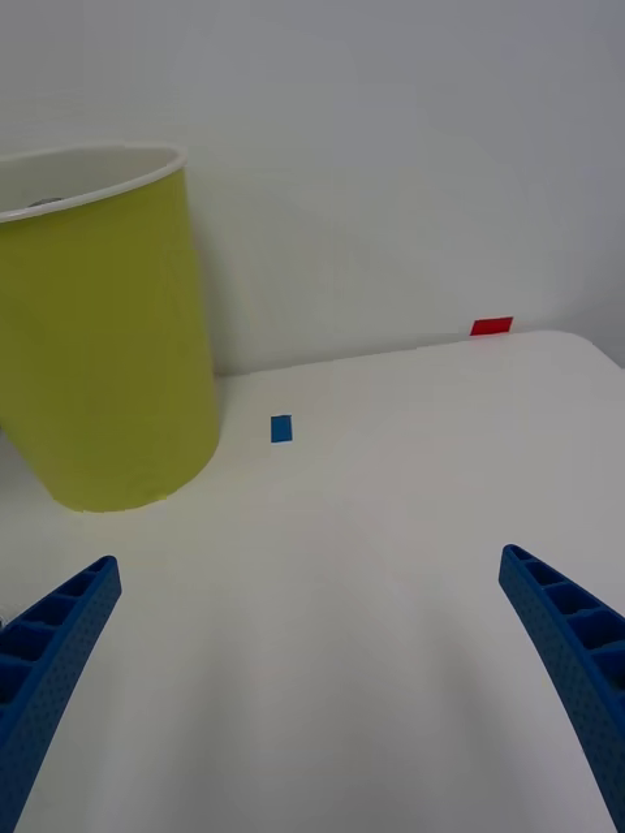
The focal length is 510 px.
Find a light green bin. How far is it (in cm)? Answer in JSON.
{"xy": [99, 326], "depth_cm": 29.9}
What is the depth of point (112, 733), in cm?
27.0
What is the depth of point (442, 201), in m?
0.456
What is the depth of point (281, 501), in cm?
39.2
